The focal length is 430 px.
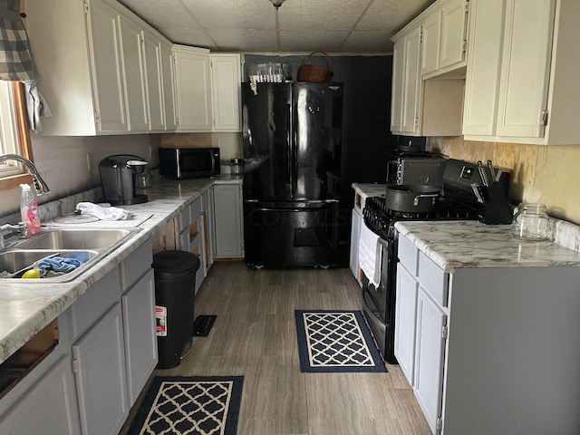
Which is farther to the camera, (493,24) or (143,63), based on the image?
(143,63)

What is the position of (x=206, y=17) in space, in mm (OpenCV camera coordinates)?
(-631, -1505, 3219)

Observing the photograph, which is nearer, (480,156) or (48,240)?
(48,240)

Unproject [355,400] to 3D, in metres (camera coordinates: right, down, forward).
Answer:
(0.35, 0.97, 2.28)

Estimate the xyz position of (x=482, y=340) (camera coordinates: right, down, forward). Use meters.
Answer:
(0.78, 0.50, 1.72)

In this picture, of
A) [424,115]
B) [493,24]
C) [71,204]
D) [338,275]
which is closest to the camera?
[493,24]

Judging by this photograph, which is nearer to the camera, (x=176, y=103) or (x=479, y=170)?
(x=479, y=170)

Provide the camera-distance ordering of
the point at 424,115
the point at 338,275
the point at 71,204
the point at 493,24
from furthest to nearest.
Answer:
the point at 338,275
the point at 424,115
the point at 71,204
the point at 493,24

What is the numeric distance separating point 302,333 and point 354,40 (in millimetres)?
2729

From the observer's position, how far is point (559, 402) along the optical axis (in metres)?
1.75

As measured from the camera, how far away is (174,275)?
8.04 ft

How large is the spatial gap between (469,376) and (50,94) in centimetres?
252

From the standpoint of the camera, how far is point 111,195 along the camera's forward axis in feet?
9.52

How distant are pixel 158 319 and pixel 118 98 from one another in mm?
1411

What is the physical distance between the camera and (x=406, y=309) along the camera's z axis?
227 cm

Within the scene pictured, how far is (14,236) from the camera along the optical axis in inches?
79.1

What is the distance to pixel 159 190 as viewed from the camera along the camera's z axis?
12.0ft

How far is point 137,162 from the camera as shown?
9.50ft

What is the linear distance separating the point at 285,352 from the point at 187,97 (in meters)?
2.75

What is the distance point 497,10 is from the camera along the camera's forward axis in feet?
6.68

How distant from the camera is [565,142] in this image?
1671 millimetres

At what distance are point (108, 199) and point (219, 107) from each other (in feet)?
6.42

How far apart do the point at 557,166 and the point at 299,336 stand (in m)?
1.86
